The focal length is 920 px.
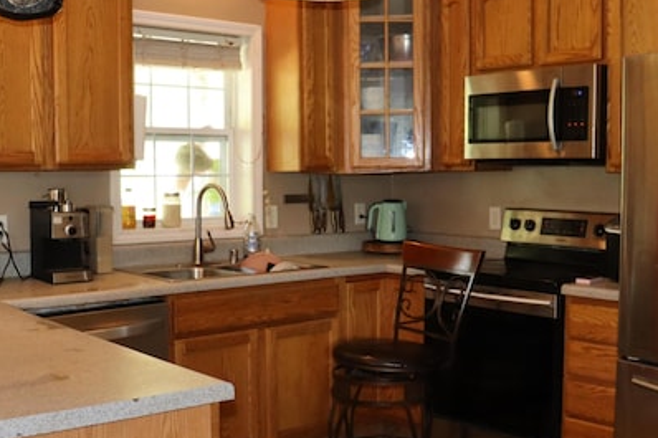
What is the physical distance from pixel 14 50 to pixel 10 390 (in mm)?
2014

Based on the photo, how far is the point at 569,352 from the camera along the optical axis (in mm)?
3525

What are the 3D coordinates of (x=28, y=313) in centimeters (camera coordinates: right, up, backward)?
(-99, -31, -308)

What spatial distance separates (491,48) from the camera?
4.18 metres

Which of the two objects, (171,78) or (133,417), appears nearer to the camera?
(133,417)

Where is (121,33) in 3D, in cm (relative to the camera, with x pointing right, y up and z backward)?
(-83, 75, -378)

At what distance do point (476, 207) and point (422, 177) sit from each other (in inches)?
17.5

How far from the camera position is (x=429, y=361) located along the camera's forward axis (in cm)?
359

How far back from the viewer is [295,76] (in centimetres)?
445

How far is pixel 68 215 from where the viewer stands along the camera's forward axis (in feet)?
12.0

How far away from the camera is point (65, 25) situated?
364 cm

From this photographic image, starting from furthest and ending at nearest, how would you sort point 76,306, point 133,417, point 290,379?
1. point 290,379
2. point 76,306
3. point 133,417

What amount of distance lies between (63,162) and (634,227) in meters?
2.17

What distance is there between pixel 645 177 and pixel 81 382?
2.04 m

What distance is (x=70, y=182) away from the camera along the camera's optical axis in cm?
403

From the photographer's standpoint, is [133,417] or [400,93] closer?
[133,417]

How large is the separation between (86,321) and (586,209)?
2225 mm

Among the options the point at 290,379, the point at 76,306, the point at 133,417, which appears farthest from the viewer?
the point at 290,379

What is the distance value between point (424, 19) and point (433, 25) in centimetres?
6

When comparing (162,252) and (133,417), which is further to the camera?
(162,252)

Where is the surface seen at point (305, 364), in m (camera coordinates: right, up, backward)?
(-0.11, -0.65, -4.08)

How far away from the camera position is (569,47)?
12.6 ft

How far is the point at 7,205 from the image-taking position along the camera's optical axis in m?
3.88
